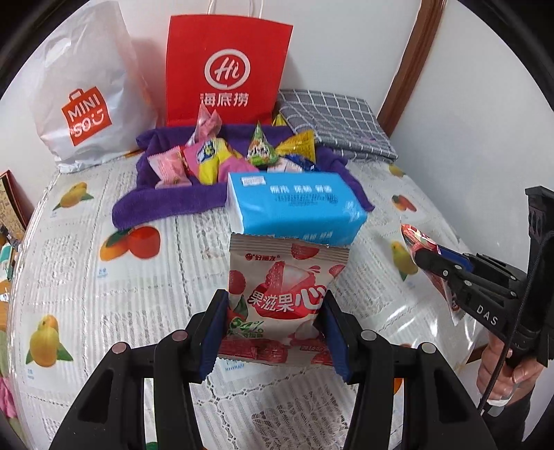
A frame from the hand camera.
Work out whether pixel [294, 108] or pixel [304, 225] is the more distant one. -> pixel [294, 108]
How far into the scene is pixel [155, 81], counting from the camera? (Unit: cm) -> 32.0
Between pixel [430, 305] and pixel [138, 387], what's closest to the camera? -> pixel [138, 387]
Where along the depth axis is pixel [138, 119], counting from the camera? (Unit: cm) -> 28.4
